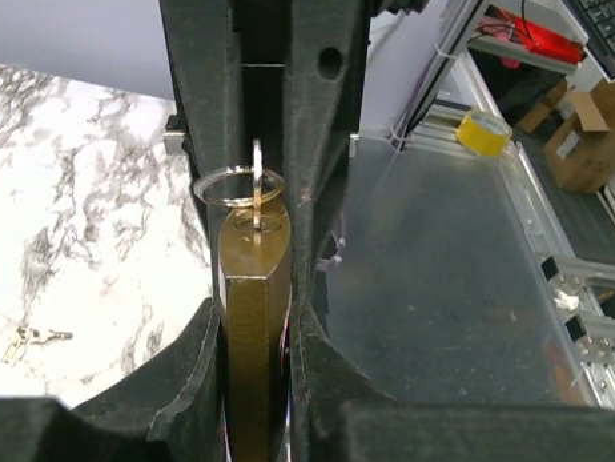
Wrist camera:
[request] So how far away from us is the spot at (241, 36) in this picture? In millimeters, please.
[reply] 174 millimeters, roughly.
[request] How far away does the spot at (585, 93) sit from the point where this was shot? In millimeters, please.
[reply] That's 2702 millimeters.
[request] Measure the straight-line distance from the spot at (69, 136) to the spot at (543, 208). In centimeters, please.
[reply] Around 80.7 centimeters.
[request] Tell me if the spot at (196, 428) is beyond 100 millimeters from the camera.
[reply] No
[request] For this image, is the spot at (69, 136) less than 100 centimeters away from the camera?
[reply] Yes
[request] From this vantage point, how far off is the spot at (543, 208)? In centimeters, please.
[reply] Estimated at 96.6 centimeters.
